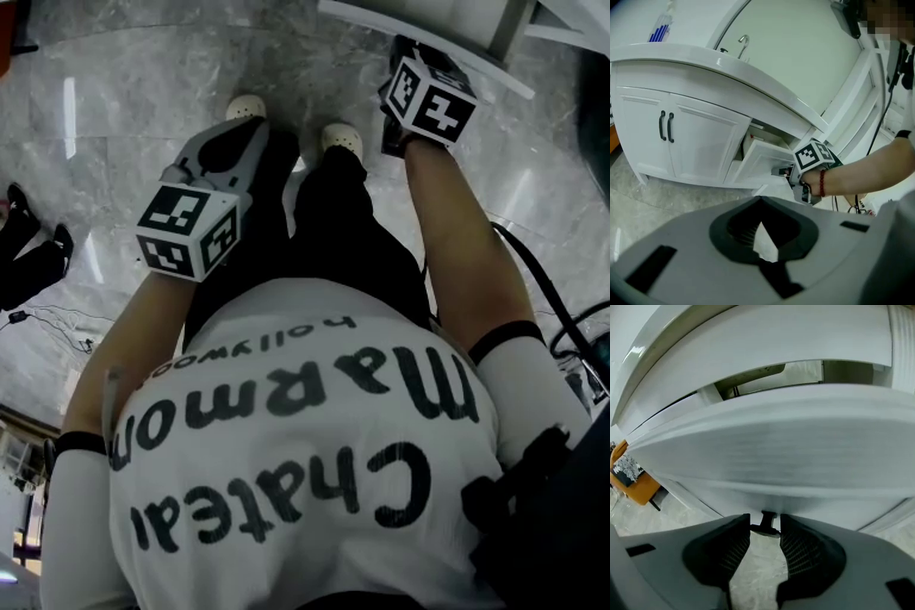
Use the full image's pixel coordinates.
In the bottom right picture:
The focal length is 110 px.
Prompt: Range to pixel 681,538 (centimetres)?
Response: ~5 cm

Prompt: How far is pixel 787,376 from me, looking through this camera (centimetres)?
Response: ~48 cm

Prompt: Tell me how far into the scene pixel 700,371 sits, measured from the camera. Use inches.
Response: ~5 in

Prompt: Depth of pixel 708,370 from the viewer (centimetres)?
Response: ~13 cm

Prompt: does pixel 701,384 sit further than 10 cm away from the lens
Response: yep

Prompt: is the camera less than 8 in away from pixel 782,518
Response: yep

